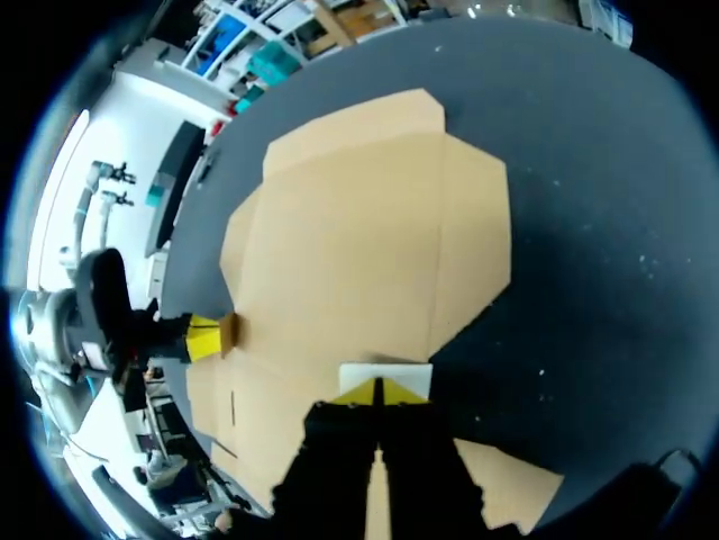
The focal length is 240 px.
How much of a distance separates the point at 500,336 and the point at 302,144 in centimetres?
21.4

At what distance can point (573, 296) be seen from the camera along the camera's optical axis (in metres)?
0.081

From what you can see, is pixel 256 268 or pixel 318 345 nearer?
pixel 318 345

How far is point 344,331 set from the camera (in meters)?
0.137

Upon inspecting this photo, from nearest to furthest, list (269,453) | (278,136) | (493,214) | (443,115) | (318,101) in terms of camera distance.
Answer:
(493,214), (443,115), (269,453), (318,101), (278,136)

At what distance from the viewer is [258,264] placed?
0.189 metres

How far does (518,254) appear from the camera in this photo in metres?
0.097

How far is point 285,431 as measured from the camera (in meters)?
0.154

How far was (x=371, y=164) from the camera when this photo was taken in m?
0.146

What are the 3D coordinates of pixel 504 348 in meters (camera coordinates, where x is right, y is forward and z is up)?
(0.060, 0.095, -0.027)

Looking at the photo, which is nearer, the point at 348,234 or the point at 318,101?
the point at 348,234

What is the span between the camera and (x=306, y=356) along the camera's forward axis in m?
0.149

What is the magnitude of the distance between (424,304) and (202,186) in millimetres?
522

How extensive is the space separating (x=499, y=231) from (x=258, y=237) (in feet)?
0.639

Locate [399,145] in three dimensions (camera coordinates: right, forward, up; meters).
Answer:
(0.016, 0.137, 0.097)

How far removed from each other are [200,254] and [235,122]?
13.72 inches

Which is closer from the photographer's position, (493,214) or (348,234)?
(493,214)

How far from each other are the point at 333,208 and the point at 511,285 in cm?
12.3

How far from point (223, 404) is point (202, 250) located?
0.226 metres

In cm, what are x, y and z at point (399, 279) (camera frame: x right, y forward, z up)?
(1.2, 12.4, 0.5)

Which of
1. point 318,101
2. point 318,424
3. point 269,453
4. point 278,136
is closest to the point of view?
point 318,424

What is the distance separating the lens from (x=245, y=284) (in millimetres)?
197

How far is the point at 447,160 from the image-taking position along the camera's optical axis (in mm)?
118
